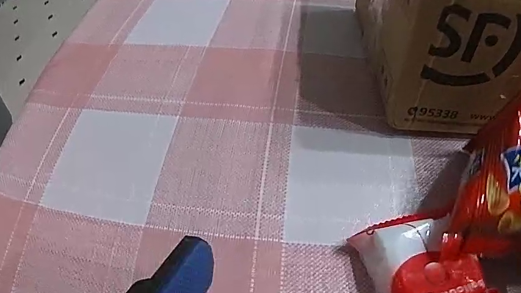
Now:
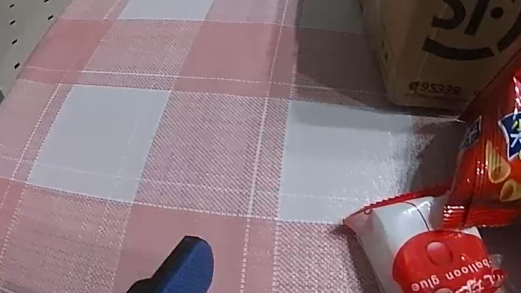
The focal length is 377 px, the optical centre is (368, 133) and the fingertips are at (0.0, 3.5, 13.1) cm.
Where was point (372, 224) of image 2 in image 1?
[373, 244]
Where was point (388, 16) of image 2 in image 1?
[387, 42]
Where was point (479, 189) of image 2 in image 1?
[478, 219]
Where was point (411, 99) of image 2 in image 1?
[410, 124]
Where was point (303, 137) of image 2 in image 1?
[307, 162]
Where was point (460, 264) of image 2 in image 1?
[456, 283]
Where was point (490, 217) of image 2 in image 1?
[488, 247]
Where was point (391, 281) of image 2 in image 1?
out of view
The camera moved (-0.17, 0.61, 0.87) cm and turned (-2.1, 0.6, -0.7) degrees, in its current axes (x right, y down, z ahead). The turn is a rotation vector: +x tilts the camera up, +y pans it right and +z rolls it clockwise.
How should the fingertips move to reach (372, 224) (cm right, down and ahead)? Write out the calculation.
In image 1: (373, 244)
Lens distortion: small
With the camera's turn undone = (373, 244) rotated by (2.1, -0.6, 0.7) degrees = (368, 229)
Disparity in y = 229 - 224 = 5 px, too small to triangulate
Depth by eye: about 16.1 cm
Right of the camera = (x - centre x) * depth / focal length = (372 - 368) * 16.1 / 377 = 0.2 cm
Down from the camera = (y - centre y) * depth / focal length = (224 - 133) * 16.1 / 377 = 3.9 cm
From the fingertips = (right, down, depth) - fingertips = (0.2, 3.9, 16.1) - (0.0, 3.5, 13.1) = (0.2, 0.4, 3.0) cm
Would the fingertips close on that exact spot? no
